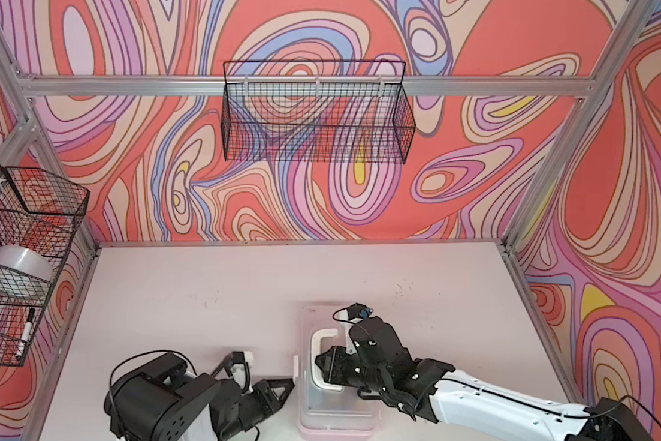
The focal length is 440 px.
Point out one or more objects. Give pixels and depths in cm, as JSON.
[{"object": "grey duct tape roll", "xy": [28, 261], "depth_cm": 75.1}]
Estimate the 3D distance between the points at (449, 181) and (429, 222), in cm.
13.6
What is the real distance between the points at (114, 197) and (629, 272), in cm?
117.3
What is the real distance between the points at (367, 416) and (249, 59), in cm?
75.2
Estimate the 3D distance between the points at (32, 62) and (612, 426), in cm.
113.5
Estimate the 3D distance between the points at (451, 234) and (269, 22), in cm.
76.6
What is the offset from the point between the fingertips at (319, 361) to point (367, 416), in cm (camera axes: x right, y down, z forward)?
8.2, 8.9, -6.2
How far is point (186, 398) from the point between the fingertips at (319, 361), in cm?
36.6
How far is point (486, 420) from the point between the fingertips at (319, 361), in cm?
36.8
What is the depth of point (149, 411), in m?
0.526
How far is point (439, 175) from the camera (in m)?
1.131
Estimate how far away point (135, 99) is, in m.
0.970
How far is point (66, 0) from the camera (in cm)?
82.0
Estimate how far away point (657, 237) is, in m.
0.785
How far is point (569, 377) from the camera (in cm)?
102.5
